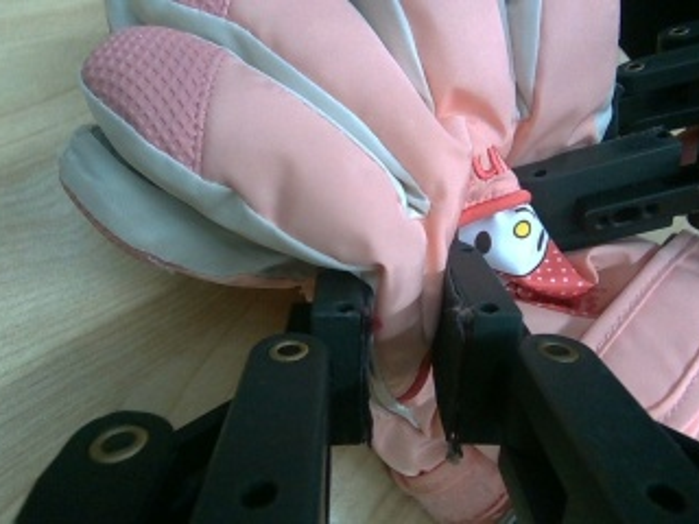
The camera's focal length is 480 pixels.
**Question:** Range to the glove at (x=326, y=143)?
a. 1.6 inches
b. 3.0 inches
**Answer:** b

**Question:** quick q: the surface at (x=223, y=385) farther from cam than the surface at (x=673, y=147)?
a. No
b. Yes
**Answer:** b

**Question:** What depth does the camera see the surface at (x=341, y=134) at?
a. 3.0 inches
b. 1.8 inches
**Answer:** a

